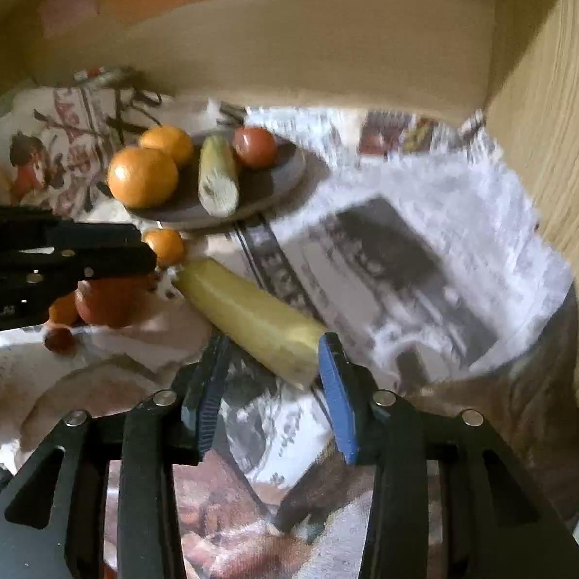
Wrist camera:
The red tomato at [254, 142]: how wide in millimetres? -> It's about 44 mm across.
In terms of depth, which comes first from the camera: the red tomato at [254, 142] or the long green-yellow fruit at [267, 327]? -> I'd say the long green-yellow fruit.
